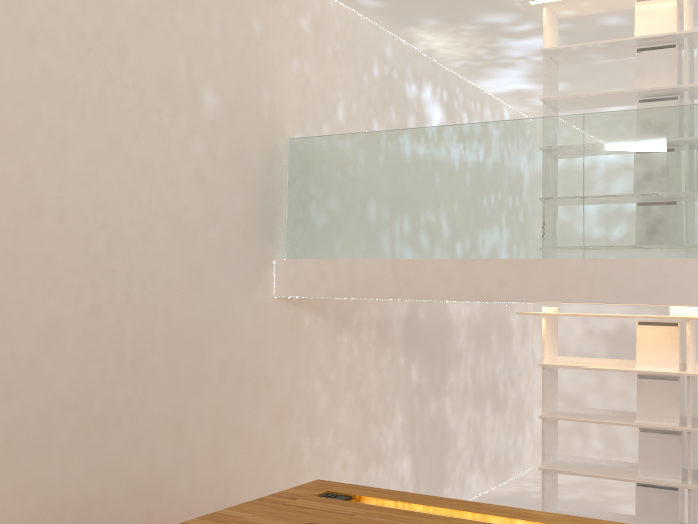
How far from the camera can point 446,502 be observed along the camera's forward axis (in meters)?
2.83

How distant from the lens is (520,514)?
2709mm

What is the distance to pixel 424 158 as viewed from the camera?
5.15m

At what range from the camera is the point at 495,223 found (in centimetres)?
494

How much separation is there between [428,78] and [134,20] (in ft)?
12.1

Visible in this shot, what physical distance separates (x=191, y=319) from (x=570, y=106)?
9.87 ft

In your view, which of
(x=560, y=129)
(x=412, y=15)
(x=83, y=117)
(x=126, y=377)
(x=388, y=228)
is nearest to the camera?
(x=83, y=117)

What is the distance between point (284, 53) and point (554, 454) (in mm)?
3173

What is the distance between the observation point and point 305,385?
5798 mm

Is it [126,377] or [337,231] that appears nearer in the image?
[126,377]

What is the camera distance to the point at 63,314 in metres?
3.94

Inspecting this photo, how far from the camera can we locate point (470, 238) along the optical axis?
5.00 m

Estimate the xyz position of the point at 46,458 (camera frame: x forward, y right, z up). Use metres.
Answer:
(3.87, -1.31, -0.86)

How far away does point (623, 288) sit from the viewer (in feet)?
14.8

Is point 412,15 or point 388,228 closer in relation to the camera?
point 388,228

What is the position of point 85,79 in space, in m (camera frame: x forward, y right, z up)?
(4.05, -1.22, 0.84)

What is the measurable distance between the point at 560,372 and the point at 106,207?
693 centimetres

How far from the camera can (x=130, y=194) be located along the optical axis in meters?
4.33

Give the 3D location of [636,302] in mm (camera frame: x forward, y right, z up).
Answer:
(4465, 1402, -195)

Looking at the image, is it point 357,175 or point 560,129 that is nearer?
point 560,129

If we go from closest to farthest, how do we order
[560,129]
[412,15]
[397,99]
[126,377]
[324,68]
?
[126,377] < [560,129] < [324,68] < [412,15] < [397,99]

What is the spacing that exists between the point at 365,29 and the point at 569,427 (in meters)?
5.36

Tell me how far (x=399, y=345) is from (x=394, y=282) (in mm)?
2048
